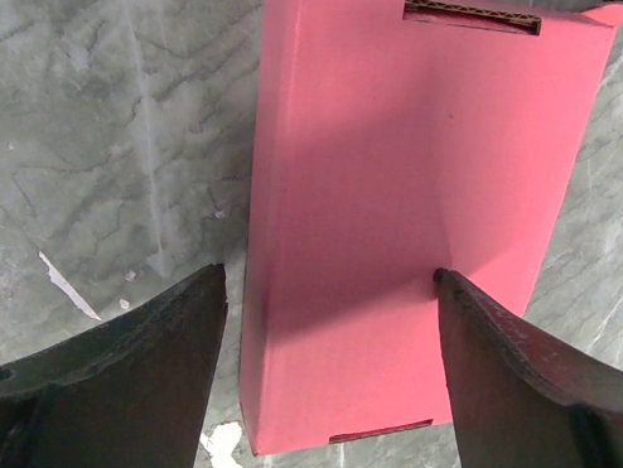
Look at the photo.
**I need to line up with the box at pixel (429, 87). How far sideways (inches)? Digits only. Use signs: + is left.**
-0.9

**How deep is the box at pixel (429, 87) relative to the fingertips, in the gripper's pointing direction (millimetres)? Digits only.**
18

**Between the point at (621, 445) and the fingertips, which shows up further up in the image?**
the fingertips

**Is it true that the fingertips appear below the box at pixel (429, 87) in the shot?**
yes

